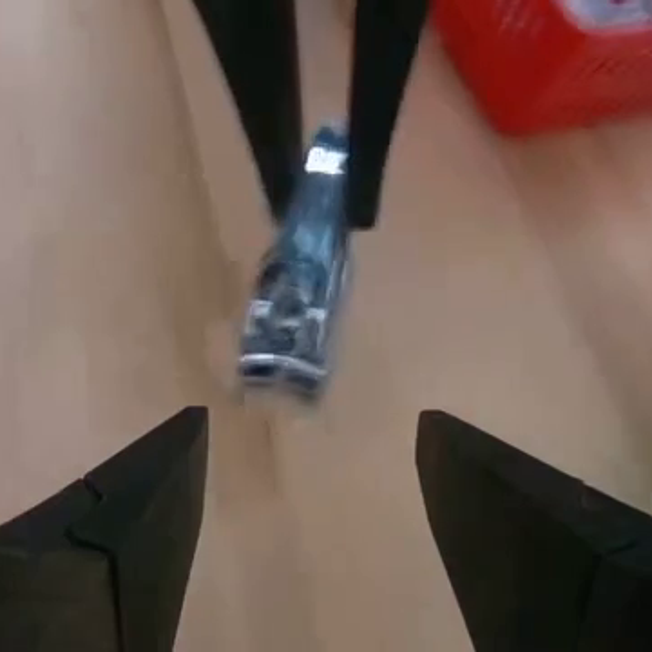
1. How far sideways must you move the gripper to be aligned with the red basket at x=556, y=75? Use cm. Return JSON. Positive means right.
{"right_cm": 8.3}
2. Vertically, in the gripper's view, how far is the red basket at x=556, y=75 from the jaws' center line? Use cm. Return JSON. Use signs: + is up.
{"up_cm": 6.6}
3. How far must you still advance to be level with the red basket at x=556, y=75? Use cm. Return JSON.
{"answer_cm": 11.3}
